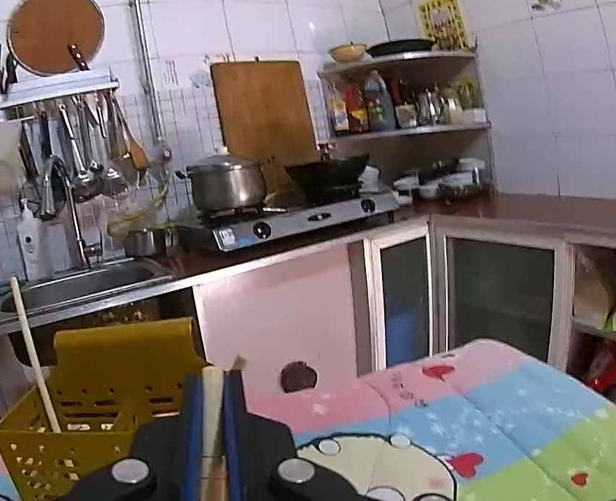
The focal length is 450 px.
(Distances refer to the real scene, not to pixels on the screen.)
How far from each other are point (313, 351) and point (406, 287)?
16.11 inches

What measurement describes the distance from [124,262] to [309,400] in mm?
1126

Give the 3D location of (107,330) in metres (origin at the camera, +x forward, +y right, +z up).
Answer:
(0.289, -0.139, -0.057)

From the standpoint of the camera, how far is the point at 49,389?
0.284 m

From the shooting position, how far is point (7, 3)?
3.925 ft

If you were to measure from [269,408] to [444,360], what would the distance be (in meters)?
0.209

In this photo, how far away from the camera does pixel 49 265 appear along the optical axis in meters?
1.386

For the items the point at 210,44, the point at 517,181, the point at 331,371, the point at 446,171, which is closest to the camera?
the point at 331,371

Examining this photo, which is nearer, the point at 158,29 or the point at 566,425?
the point at 566,425

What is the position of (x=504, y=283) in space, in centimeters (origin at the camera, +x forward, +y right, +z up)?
(140.2, 66.3, -10.1)

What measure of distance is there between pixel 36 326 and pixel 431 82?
189.0cm

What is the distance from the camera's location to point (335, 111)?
1.995 meters

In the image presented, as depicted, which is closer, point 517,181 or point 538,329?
point 538,329

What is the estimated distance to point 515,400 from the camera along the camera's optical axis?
1.266 feet

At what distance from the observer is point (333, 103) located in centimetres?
199.7

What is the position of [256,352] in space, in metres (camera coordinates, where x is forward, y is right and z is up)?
(1.314, -0.150, -0.304)

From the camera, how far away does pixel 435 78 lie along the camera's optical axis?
1.946m

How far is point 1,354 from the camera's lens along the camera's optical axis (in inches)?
38.30

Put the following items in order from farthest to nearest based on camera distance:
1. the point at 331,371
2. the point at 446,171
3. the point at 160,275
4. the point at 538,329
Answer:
the point at 446,171 > the point at 331,371 > the point at 538,329 > the point at 160,275

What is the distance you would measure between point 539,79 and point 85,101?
179.2cm

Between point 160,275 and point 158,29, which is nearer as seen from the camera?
point 160,275

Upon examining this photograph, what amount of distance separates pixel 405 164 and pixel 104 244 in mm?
1482

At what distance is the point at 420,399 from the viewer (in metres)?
0.427
